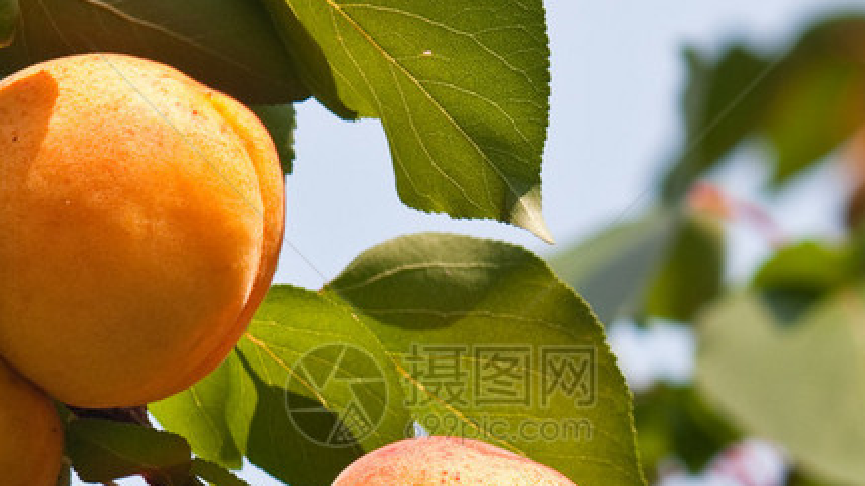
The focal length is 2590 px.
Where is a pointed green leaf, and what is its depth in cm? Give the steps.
Position in the image: (440, 370)
Edges: (239, 342), (629, 398)
Size in the image = √((629 - 239)² + (398 - 342)²) = 394 px
True size ≈ 5.5 cm
Depth = focal length · true size / size in the image = 2590 · 5.5 / 394 = 36.2 cm
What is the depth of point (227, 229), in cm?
31.3
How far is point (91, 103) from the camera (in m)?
0.312
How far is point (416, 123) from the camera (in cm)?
34.1
